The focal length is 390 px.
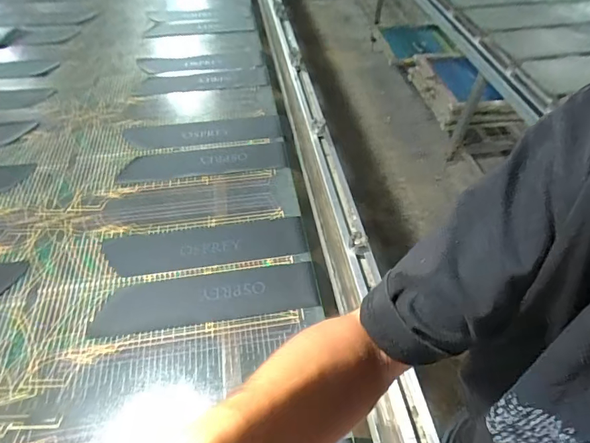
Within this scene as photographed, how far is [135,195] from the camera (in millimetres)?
892

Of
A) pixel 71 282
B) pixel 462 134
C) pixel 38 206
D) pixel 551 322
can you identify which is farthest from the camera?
pixel 462 134

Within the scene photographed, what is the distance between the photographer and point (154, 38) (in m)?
1.55

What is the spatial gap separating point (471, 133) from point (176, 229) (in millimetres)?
2097

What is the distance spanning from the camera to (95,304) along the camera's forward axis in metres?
0.73

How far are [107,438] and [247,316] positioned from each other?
28.3 cm

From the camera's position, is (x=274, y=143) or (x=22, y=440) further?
(x=274, y=143)

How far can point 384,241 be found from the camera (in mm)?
1879

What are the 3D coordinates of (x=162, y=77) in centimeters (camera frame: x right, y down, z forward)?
(-42.6, -46.2, 124.4)

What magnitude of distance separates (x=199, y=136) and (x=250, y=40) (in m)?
0.69

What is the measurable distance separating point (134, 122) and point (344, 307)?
30.12 inches

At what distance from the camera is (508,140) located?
7.838ft

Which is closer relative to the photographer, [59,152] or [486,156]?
[59,152]

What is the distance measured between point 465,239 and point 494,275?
2.9cm

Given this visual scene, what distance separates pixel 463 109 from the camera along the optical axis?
2.26 metres

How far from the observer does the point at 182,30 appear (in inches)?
60.60

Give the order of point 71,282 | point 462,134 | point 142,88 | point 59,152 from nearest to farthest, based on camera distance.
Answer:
point 71,282
point 59,152
point 142,88
point 462,134

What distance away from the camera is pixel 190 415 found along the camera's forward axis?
614mm

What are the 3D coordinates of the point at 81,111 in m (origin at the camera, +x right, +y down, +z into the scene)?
(-0.623, -0.321, 1.129)

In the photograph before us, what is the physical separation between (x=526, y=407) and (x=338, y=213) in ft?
1.88

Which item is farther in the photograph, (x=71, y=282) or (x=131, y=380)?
(x=71, y=282)

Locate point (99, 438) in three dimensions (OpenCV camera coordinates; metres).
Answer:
(-0.300, 0.333, 0.592)

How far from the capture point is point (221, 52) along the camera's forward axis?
1519mm
